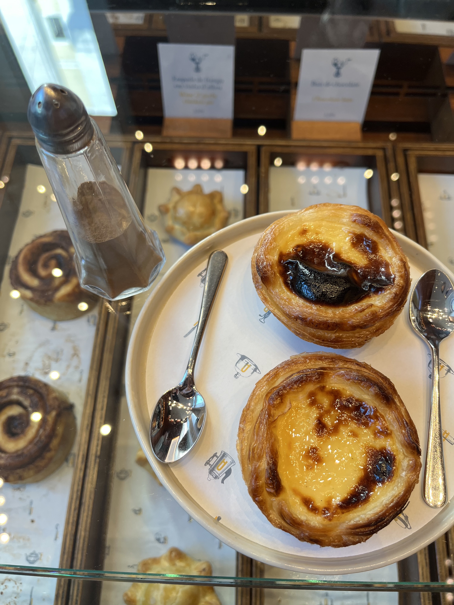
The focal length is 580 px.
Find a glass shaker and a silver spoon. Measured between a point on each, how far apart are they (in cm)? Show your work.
Glass shaker: at (92, 198), depth ≈ 29.5 cm
Silver spoon: at (186, 397), depth ≈ 30.2 cm
Offset in the image plane ≈ 11.2 cm
Depth offset = 30.2 - 29.5 = 0.7 cm
Distance = sqrt(offset in the image plane^2 + depth offset^2) = sqrt(11.2^2 + 0.7^2) = 11.2 cm
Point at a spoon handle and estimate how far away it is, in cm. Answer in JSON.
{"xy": [434, 444], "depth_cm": 28.5}
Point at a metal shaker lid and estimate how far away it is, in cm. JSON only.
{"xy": [59, 119], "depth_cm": 24.8}
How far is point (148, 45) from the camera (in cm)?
36.6
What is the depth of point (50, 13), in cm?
37.9
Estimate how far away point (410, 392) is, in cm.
30.3
